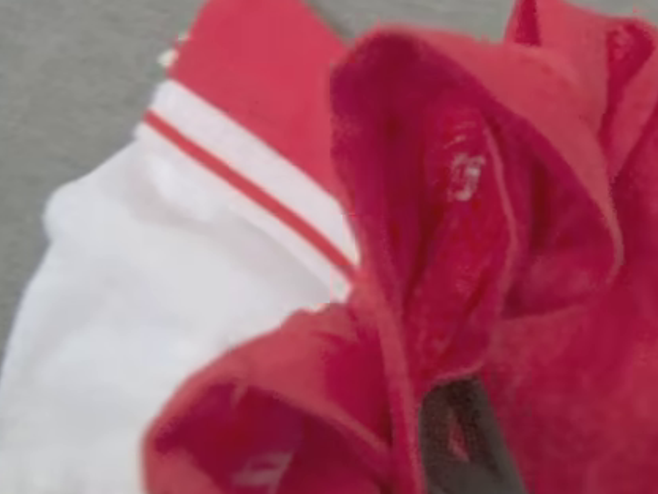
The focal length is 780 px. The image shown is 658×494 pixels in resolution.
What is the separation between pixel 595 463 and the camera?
0.16 metres

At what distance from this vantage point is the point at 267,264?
0.17m

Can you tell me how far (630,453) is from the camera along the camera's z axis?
0.525 ft

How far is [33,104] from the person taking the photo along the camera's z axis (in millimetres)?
237

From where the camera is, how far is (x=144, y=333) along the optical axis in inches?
7.06

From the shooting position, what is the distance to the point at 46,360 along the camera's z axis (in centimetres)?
18.6

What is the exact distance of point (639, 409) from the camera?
16.1cm

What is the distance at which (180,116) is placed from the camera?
190 mm

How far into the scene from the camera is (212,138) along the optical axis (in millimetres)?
187
